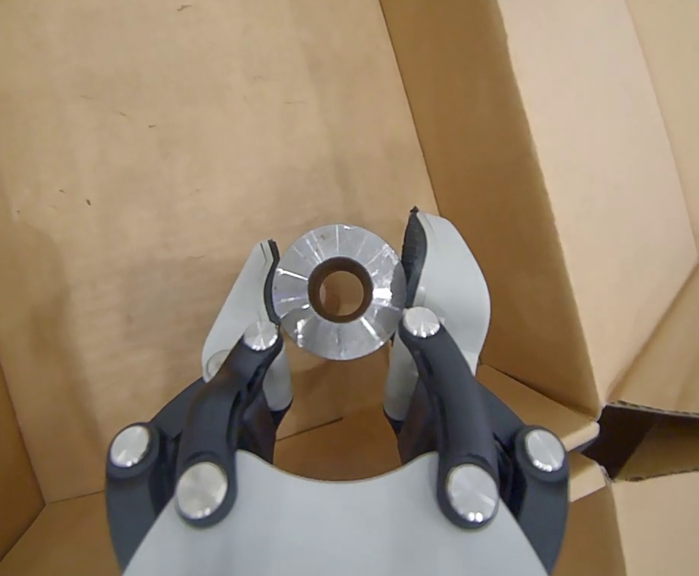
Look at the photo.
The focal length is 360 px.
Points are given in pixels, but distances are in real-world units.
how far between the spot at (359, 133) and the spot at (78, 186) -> 12.5 cm
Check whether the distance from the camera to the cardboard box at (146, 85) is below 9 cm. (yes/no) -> no
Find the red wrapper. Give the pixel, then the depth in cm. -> I can't find the red wrapper in this picture.
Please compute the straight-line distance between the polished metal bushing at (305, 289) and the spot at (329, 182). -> 7.3 cm
